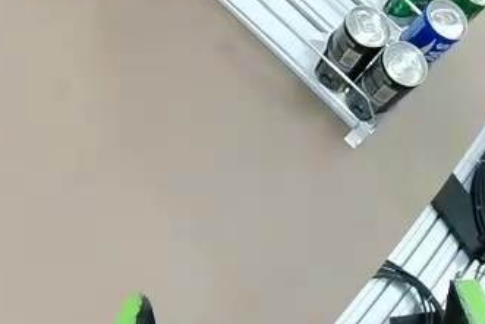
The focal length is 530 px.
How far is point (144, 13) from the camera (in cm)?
62.4
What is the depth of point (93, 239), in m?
0.540
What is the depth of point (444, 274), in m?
0.770
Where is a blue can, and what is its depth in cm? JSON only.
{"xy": [434, 31], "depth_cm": 54.1}
